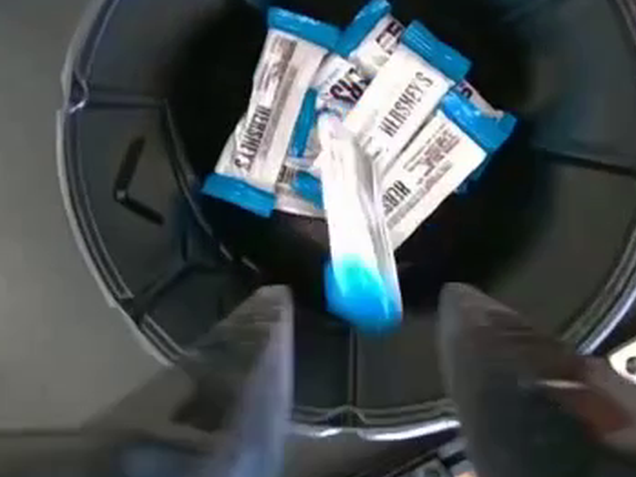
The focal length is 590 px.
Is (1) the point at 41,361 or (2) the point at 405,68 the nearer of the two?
(2) the point at 405,68

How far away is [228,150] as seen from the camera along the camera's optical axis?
0.270 metres

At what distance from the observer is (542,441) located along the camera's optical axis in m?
0.071

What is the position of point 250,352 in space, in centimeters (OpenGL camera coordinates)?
(-0.9, -1.4, -7.5)

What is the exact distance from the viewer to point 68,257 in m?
0.324

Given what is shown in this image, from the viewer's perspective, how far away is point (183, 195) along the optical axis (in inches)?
9.38

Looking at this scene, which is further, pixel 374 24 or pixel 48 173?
pixel 48 173

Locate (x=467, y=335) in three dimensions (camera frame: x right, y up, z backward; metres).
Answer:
(0.023, -0.015, -0.093)

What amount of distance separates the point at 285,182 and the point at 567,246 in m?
0.126

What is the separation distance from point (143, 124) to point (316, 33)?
96mm

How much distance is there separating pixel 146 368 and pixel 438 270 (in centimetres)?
17.1

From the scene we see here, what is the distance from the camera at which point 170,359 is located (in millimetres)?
176

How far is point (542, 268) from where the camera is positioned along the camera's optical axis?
0.699 feet

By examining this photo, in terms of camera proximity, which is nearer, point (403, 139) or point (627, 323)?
point (403, 139)

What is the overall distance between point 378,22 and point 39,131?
0.186m

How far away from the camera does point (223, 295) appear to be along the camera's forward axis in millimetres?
227

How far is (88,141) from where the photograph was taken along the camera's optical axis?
176mm
